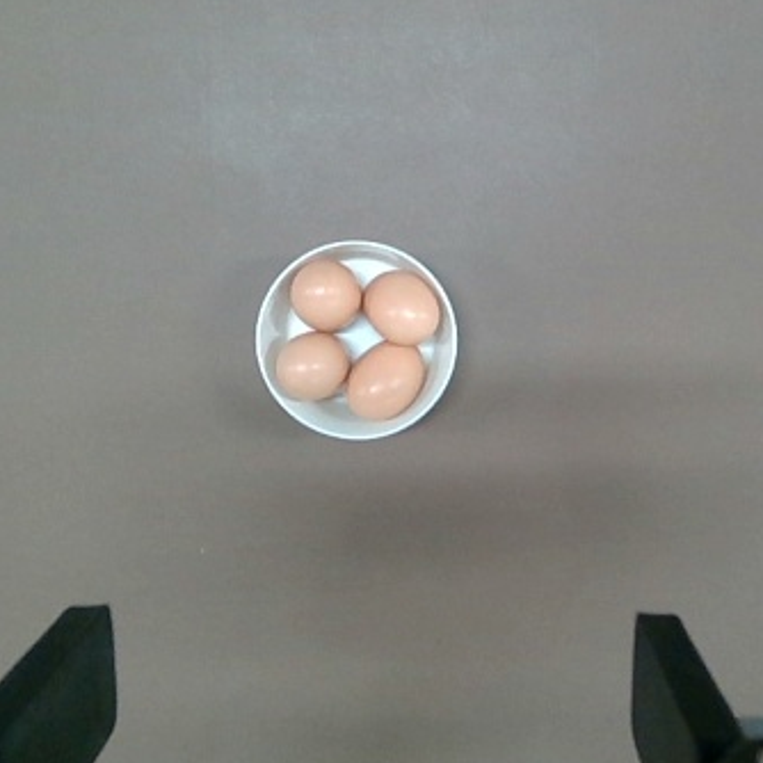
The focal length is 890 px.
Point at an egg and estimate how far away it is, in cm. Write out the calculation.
Position in the image: (384, 380)
Edge pixels: (386, 343), (386, 419)
Size in the image = 419 - 343 = 76 px
Real size ≈ 4.5 cm
Distance = focal length · real size / size in the image = 890 · 4.5 / 76 = 52.7 cm
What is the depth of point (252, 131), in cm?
55.4
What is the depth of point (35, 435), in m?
0.57
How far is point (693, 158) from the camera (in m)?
0.56
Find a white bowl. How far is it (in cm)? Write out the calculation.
Position in the image: (366, 259)
Edge pixels: (256, 340), (455, 340)
Size in the image = 455 - 256 = 199 px
Real size ≈ 11.9 cm
Distance = focal length · real size / size in the image = 890 · 11.9 / 199 = 53.2 cm
